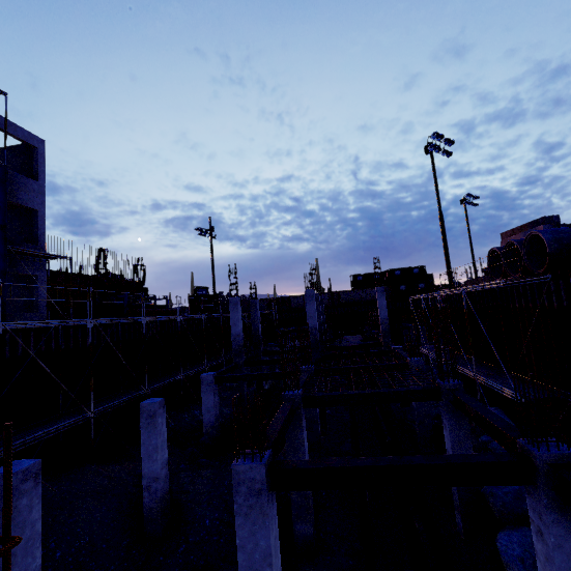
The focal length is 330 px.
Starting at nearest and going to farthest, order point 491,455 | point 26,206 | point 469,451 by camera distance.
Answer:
point 491,455, point 469,451, point 26,206

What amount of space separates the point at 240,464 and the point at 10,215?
77.6 ft

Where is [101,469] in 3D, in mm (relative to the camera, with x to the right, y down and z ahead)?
(-7498, 7515, 14030)

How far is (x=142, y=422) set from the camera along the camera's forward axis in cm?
1167

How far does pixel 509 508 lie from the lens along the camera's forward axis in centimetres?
868

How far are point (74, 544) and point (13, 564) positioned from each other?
17.2 ft

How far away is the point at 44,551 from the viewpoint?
33.8 ft

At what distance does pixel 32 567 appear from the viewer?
6.95m

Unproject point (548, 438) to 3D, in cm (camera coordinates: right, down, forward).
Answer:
(455, 264, 568)

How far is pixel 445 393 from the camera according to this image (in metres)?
10.1

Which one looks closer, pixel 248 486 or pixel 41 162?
pixel 248 486

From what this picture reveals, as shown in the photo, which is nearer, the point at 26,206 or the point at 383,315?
the point at 26,206

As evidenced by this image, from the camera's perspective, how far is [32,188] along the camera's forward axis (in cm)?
2020

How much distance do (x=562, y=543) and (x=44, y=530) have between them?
1369 centimetres

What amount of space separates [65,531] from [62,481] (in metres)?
2.49

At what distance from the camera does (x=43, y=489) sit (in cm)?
1257

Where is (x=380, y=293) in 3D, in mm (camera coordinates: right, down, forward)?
(7323, 613, 25116)

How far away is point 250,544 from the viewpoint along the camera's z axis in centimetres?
587

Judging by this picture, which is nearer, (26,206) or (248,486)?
(248,486)

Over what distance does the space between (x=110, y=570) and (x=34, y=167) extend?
2152cm

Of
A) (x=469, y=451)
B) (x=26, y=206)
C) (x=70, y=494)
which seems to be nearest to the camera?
(x=469, y=451)

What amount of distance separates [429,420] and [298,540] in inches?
297

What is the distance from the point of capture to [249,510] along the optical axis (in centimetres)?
591
